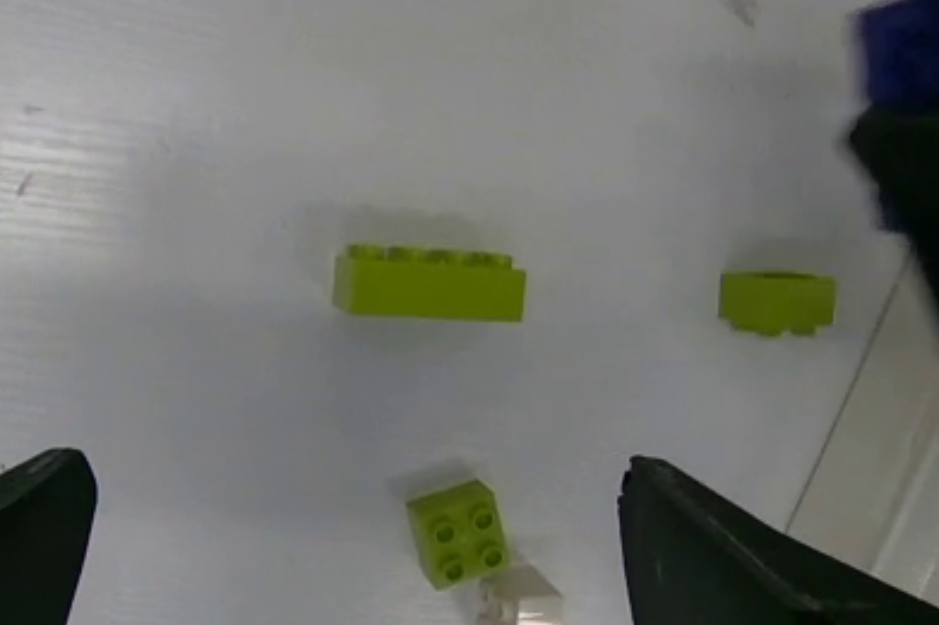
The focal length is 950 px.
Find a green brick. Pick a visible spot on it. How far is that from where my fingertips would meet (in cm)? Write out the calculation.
Where the fingertips would meet: pixel (341, 475), depth ≈ 14.9 cm
Green brick: pixel (760, 301), depth ≈ 36.8 cm
Ahead = object depth - fingertip depth = 36.8 - 14.9 = 21.9 cm
Right of the fingertips ≈ 15.5 cm
Down from the fingertips ≈ -4.3 cm
Distance = sqrt(ahead^2 + right^2 + down^2) = sqrt(21.9^2 + 15.5^2 + (-4.3)^2) = 27.2 cm
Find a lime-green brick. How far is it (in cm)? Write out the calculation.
Pixel: (383, 282)
Edges: (334, 279), (523, 287)
Span in the image = sqrt((523 - 334)^2 + (287 - 279)^2) = 189 px
True span ≈ 6.8 cm
Distance from the camera = focal length * true span / span in the image = 950 * 6.8 / 189 = 34.2 cm
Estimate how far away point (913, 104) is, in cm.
25.2
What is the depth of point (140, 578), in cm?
35.2
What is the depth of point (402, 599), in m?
0.38
